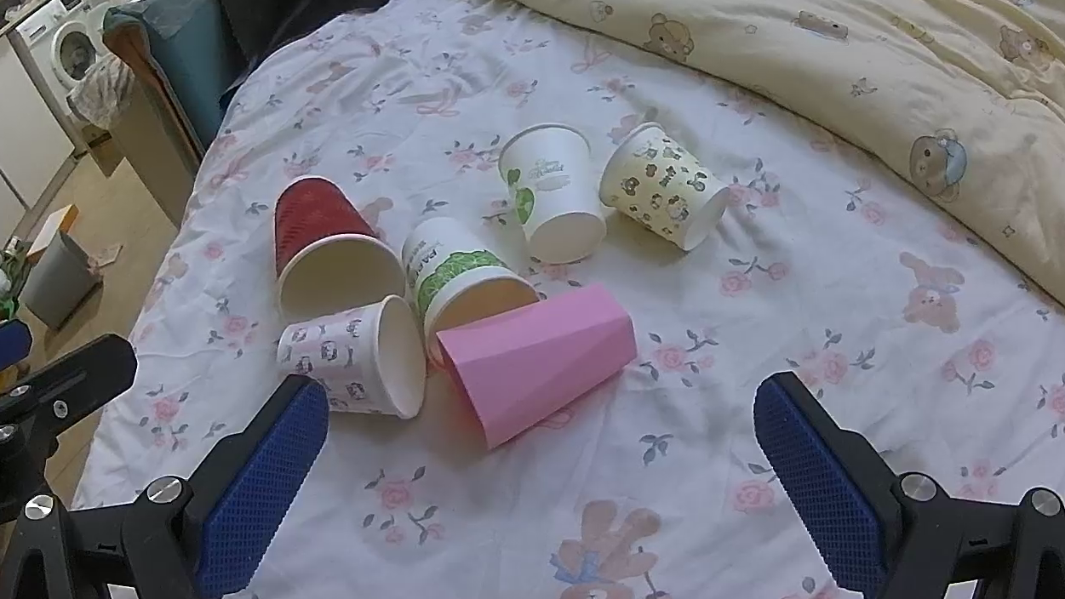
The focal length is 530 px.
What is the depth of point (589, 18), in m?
0.56
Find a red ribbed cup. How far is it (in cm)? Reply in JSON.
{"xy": [320, 231], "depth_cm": 30.0}
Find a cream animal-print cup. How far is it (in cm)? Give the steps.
Location: (661, 188)
Edges: (615, 150), (709, 233)
Size in pixels = √((709 - 615)² + (233 - 150)²) = 125 px
True size ≈ 8.5 cm
Distance = focal length × true size / size in pixels = 530 × 8.5 / 125 = 36.0 cm
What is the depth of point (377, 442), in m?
0.28
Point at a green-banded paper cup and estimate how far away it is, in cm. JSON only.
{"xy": [460, 273], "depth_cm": 28.3}
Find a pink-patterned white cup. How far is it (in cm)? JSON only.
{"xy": [358, 358], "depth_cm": 25.3}
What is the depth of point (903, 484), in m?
0.06
